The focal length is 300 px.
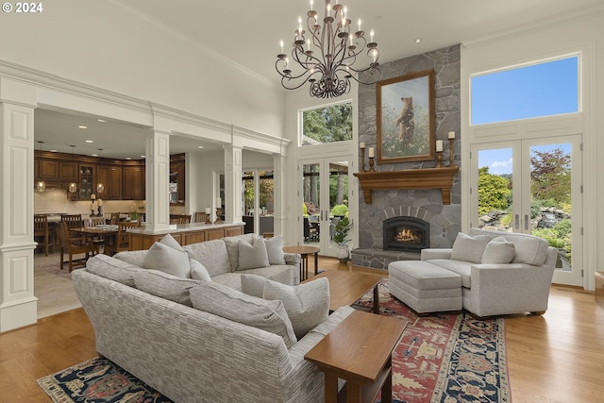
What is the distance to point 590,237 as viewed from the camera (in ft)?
14.0

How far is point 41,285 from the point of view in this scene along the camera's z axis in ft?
14.9

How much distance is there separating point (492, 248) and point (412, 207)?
7.36ft

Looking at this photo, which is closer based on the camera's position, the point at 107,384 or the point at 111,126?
the point at 107,384

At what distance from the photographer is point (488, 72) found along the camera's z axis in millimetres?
5047

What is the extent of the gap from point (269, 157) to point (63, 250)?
15.8 ft

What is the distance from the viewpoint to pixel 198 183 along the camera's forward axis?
931 centimetres

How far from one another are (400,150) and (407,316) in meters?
3.39

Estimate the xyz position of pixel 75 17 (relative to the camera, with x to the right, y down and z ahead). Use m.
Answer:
(-2.66, -2.16, 3.50)

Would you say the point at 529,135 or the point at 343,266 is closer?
the point at 529,135

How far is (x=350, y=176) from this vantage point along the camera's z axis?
6414 millimetres

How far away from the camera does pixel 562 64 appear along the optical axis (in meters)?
4.57

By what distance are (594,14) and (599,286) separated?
378cm

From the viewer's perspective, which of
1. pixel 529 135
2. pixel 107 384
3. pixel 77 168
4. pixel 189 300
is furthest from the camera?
pixel 77 168

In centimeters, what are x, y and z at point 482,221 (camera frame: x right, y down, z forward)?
(308, 34, 507)

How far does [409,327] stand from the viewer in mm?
3059

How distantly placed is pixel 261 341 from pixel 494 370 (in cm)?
205

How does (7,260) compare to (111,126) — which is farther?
(111,126)

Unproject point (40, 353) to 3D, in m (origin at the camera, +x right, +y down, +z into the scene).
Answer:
(-2.27, 1.32, 2.58)

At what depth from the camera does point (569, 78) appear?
4.50 meters

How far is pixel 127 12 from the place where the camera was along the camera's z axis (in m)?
4.01

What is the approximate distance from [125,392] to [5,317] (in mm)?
1990

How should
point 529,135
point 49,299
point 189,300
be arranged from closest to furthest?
point 189,300
point 49,299
point 529,135
